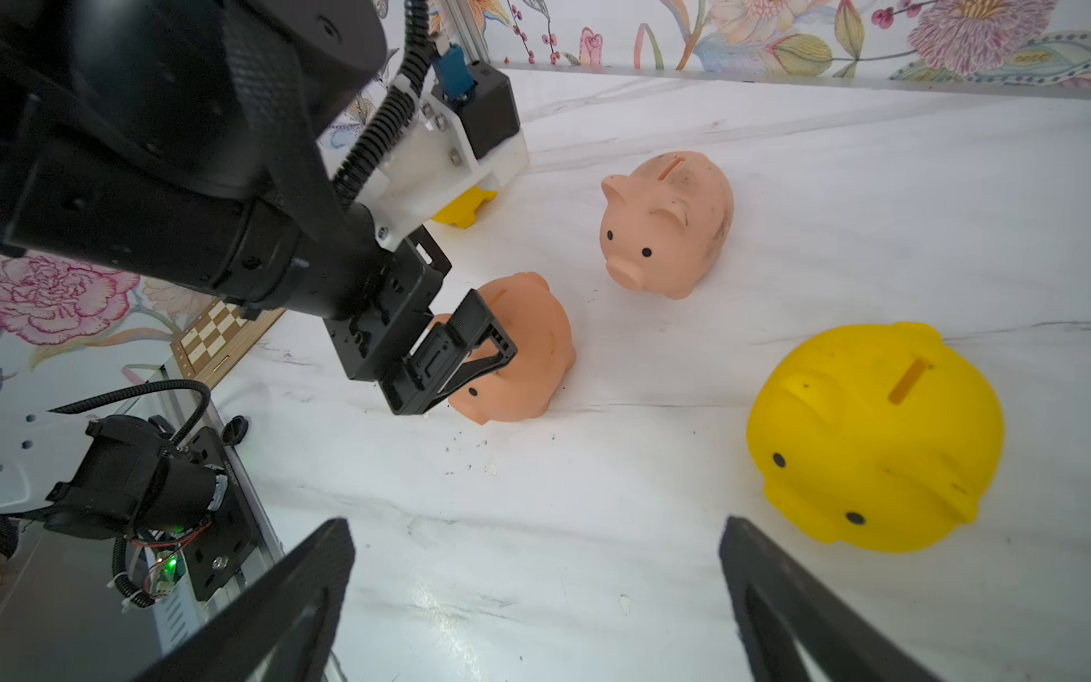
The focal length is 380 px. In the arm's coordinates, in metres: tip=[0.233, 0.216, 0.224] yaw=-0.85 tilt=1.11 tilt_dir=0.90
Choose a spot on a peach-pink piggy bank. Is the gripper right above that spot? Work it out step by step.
Peach-pink piggy bank: at (509, 394)
Spot straight below the gripper: (636, 590)
Offset right in the picture ~ -0.068 m
Offset up in the picture ~ 0.113 m
Picture right, in the arm's axes = (cos(yaw), sin(yaw)) = (cos(-0.85), sin(-0.85)) = (0.660, -0.751)
Picture up, in the arm's axes = (-sin(yaw), cos(yaw)) = (0.751, 0.660)
Move = offset right * picture right + offset up * picture up = -0.068 * (0.660, -0.751) + 0.113 * (0.751, 0.660) = (0.040, 0.126) m
Goal = tip + move = (0.233, 0.216) + (0.040, 0.126) = (0.273, 0.342) m
Distance to move = sqrt(0.040**2 + 0.126**2) = 0.132 m
Lined up (within 0.02 m)? 0.132 >= 0.02, so no
